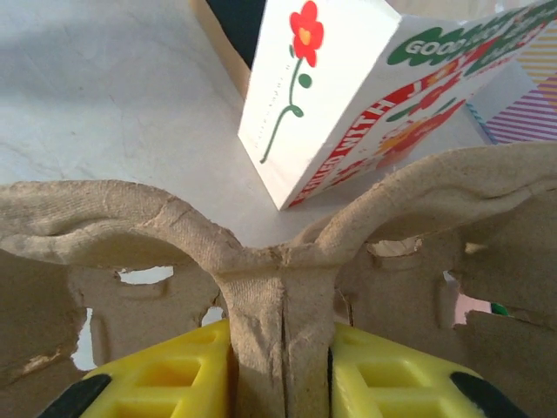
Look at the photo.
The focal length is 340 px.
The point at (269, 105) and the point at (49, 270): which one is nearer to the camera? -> point at (49, 270)
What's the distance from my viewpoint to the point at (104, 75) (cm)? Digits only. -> 41.3
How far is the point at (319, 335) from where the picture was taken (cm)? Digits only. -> 6.9
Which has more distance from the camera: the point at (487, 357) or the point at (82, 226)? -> point at (487, 357)
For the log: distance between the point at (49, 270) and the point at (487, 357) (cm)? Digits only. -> 16.0
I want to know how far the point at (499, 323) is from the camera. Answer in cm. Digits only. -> 13.3
